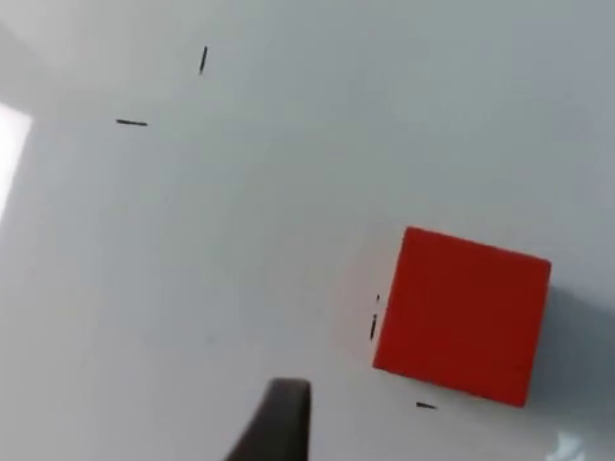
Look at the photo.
Seen from the camera, of the red cube near (x=464, y=313) and the spot at pixel (x=476, y=453) the further one is the spot at pixel (x=476, y=453).
The spot at pixel (x=392, y=408) sits 0.303 metres from the camera.
The depth of the spot at pixel (x=557, y=340) is 0.302 metres.
The Euclidean distance from the spot at pixel (x=476, y=453) to the red cube near (x=464, y=313) measures 0.070 metres.
Measured in 3D, the distance from the spot at pixel (x=412, y=413) to the spot at pixel (x=438, y=91) is 0.133 metres.
The distance between the camera and the spot at pixel (x=438, y=91) comes out to 0.330 metres.
